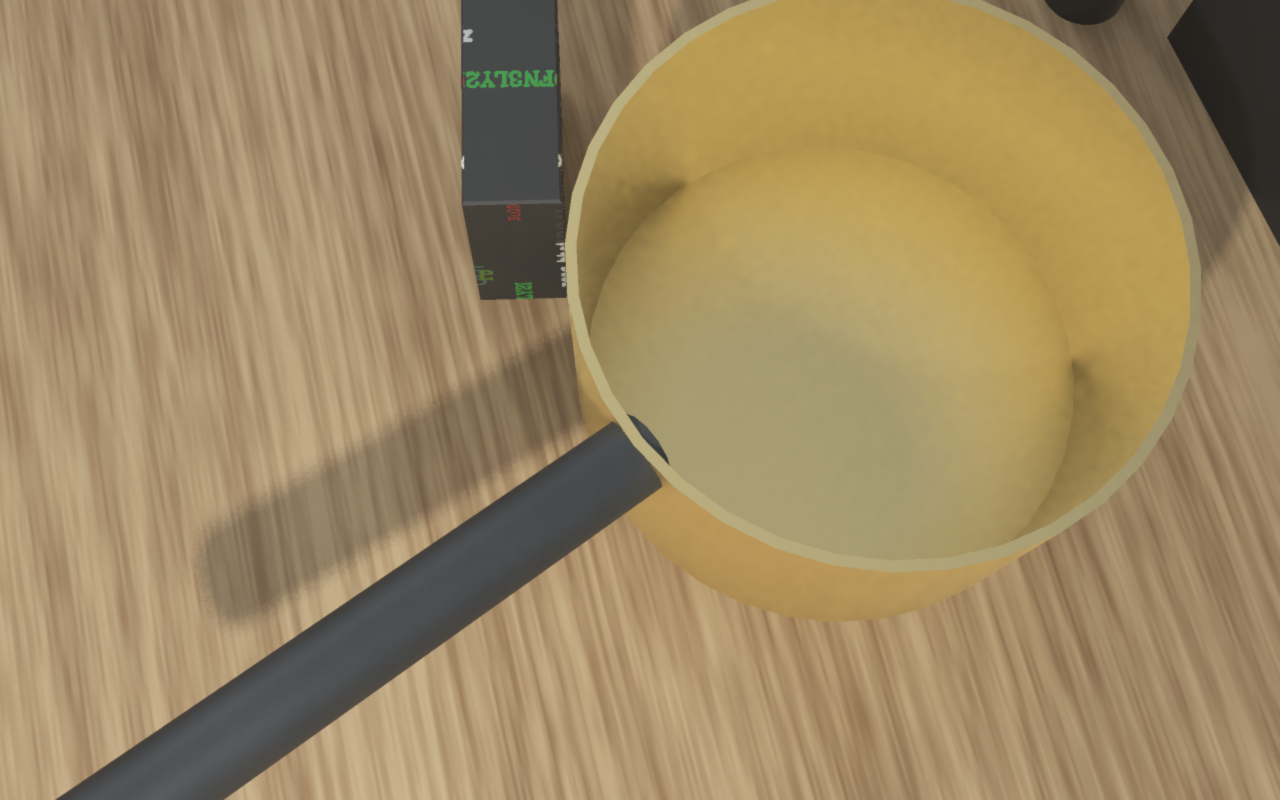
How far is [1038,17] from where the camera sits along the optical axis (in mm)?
523

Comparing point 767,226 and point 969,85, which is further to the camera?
point 767,226

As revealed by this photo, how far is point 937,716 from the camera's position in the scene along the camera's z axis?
1.470 feet

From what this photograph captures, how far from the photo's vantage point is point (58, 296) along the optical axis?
0.480m

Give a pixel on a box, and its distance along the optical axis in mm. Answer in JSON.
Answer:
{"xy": [513, 147], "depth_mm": 419}

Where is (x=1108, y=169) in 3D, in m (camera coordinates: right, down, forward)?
(0.136, -0.067, 0.426)

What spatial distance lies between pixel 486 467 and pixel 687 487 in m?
0.115

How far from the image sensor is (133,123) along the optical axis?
500 millimetres

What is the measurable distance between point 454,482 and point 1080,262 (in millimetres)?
209

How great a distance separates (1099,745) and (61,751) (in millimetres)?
313

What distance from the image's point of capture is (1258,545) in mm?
467

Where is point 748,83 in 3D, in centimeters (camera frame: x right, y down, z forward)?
(3.3, -9.7, 45.0)

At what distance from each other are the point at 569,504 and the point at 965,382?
170 mm

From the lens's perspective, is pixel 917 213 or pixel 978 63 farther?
pixel 917 213

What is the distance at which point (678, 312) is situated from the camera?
48.1cm

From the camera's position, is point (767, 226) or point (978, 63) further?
point (767, 226)

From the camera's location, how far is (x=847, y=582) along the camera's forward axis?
38.5 cm

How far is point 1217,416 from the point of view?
1.575ft
